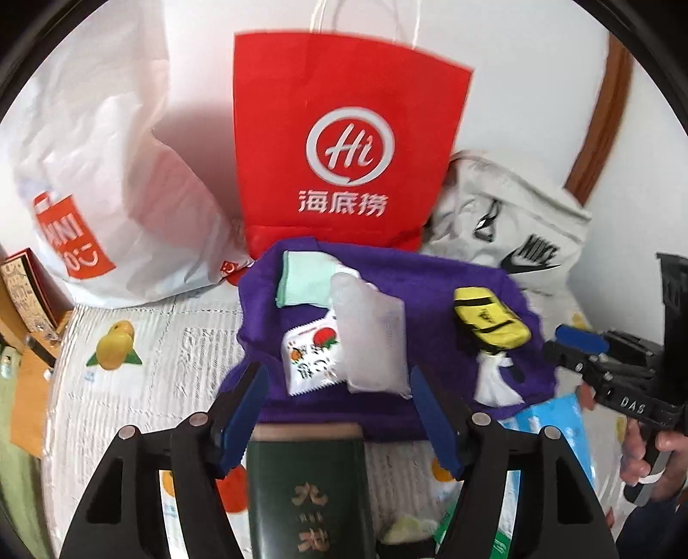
Q1. camera to the spot at <305, 216> distance pls
Round it.
A1. 0.29 metres

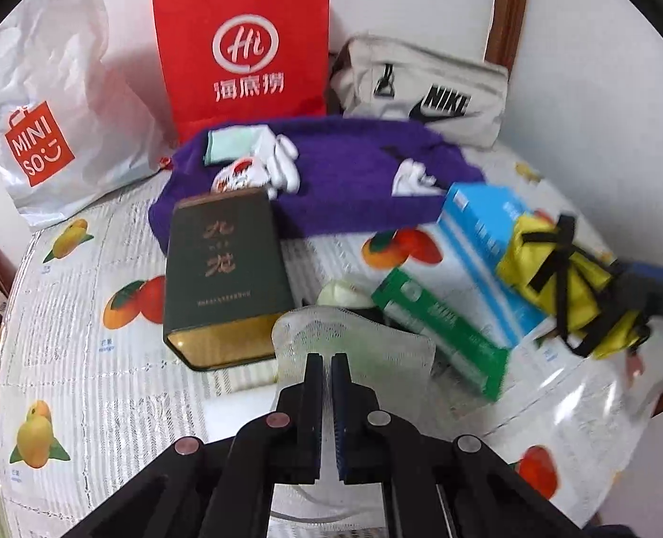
Q2. camera to the spot at <300, 437> distance pls
Round it.
A2. 0.07 metres

